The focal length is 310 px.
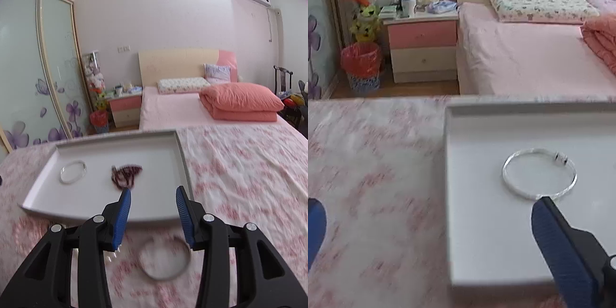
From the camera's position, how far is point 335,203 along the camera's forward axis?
25.9 centimetres

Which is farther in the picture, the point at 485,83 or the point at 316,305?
the point at 485,83

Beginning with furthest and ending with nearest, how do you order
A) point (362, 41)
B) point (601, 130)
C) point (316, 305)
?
point (362, 41)
point (601, 130)
point (316, 305)

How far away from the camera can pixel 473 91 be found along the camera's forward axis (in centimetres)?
123.2

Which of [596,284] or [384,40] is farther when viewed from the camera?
[384,40]

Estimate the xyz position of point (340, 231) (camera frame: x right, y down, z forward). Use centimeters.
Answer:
(-10.0, 6.6, 23.6)

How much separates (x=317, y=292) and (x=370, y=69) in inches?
69.67

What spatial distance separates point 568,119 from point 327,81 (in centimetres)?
183.6

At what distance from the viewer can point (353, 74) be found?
177.7cm

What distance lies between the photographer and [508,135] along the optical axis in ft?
1.086

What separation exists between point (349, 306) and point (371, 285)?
0.075 feet

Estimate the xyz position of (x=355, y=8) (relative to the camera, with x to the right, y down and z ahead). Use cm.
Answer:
(-69.3, -95.7, 178.6)

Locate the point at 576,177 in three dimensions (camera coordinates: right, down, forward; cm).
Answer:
(10.9, 2.4, 27.9)

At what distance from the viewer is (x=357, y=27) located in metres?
1.831

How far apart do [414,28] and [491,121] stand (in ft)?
5.309

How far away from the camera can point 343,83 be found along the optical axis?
198.0 cm

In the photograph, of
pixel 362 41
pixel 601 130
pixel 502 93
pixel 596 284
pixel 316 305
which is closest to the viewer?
pixel 596 284

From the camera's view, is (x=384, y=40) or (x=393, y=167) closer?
(x=393, y=167)

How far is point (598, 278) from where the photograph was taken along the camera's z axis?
72mm

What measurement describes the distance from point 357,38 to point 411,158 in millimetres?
1864

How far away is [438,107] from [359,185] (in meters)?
0.156

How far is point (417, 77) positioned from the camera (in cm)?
195.4

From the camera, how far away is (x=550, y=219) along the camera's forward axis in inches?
3.93
